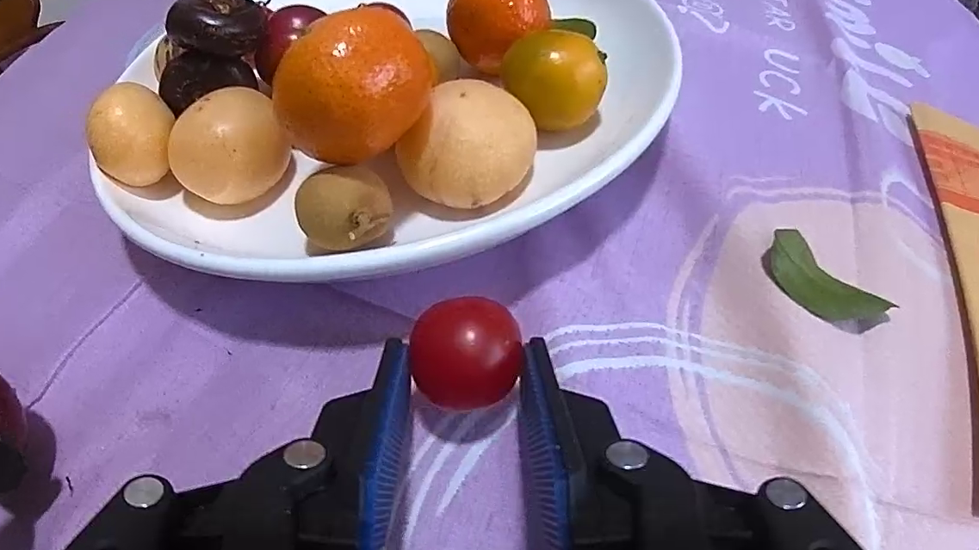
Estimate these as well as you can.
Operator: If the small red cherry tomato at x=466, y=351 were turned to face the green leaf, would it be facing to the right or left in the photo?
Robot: Right
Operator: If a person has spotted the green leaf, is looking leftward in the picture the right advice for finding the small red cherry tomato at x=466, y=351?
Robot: Yes
